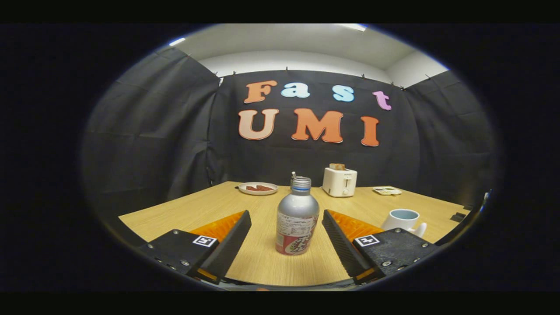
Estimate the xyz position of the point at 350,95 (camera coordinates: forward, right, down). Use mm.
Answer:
(756, 436, -503)

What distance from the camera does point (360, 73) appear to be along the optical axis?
82.1 cm

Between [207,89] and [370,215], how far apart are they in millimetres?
1206

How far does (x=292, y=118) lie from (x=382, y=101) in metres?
0.666

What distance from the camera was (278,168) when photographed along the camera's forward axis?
33.38 inches

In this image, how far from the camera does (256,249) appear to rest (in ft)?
0.765

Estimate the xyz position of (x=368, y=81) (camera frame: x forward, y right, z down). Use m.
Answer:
(0.729, 0.615, -0.676)

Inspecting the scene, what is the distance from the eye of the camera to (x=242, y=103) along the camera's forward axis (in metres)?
0.849

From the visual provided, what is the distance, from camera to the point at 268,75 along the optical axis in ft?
2.674

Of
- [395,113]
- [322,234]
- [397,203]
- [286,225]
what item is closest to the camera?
[286,225]

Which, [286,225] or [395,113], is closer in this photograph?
[286,225]

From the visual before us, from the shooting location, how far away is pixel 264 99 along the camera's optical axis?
2.723 feet

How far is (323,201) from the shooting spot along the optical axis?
21.54 inches

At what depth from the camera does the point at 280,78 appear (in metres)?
0.809

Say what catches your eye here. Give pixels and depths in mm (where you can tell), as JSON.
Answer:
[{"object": "white toaster", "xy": [339, 182], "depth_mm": 580}, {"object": "small flat tray", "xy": [387, 190]}, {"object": "pale wooden table", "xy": [210, 205]}, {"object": "plate", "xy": [258, 188]}, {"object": "bottle", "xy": [297, 218], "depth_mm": 192}, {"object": "cup", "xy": [403, 218]}]

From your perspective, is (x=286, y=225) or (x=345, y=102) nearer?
(x=286, y=225)

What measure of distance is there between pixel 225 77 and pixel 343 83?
874 mm

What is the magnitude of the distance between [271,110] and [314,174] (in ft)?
1.676
